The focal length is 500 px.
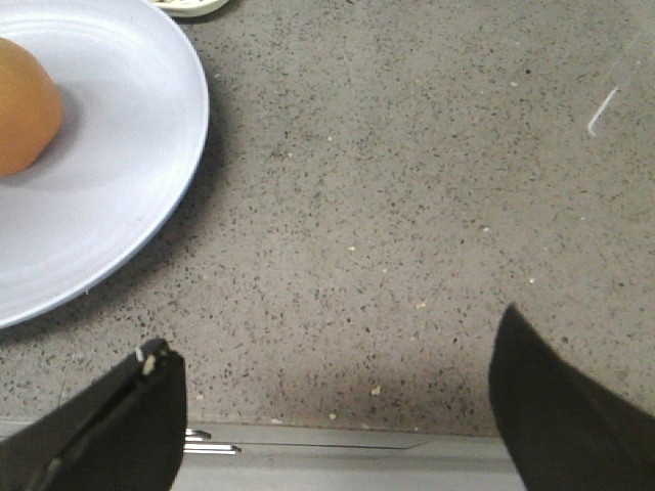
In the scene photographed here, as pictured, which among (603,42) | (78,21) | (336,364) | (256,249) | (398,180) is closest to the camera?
(336,364)

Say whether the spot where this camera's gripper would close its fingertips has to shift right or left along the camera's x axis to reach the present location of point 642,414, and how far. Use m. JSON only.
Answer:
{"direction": "right", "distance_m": 0.046}

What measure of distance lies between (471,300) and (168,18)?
0.226m

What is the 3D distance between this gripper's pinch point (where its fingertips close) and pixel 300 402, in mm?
120

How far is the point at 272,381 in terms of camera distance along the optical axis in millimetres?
232

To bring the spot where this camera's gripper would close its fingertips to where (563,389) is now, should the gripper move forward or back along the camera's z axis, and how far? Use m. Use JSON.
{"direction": "back", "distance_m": 0.031}

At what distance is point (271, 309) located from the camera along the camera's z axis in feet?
0.810

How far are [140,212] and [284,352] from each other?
0.103 metres

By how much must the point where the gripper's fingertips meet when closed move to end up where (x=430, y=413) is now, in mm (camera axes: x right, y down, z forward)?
(45, 49, 111)

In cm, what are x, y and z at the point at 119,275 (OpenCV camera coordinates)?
(-10.3, 2.1, 25.4)

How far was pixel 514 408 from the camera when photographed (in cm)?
10.2

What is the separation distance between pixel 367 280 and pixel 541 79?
177 mm

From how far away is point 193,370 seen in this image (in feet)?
0.765

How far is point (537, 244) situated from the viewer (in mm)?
266

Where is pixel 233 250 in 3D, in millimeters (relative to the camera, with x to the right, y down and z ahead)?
(-47, 9, 261)

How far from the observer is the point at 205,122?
0.843ft

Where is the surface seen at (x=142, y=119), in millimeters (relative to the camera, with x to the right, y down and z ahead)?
(-105, -66, 294)

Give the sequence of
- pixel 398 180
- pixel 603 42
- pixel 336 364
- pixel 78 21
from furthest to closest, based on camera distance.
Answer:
pixel 603 42 > pixel 78 21 > pixel 398 180 > pixel 336 364

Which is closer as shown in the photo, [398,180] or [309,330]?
[309,330]

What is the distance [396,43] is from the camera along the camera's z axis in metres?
0.328

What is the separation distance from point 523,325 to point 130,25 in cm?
27.7

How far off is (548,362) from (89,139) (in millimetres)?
274

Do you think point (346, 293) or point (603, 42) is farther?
point (603, 42)

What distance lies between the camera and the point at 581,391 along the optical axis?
0.085 meters

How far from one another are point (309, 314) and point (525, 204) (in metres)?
0.133

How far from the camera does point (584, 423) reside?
7.7 centimetres
